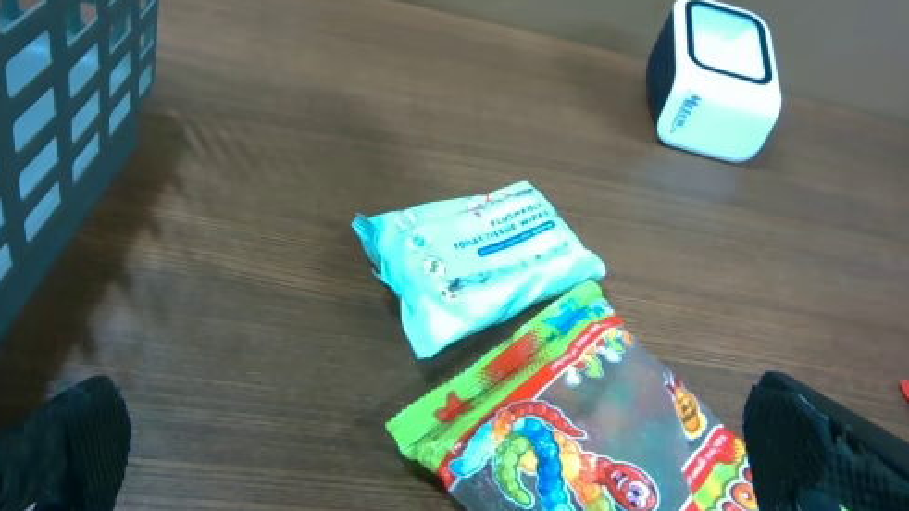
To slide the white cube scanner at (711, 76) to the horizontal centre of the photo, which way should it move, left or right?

left

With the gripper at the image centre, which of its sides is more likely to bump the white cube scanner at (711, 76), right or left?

right

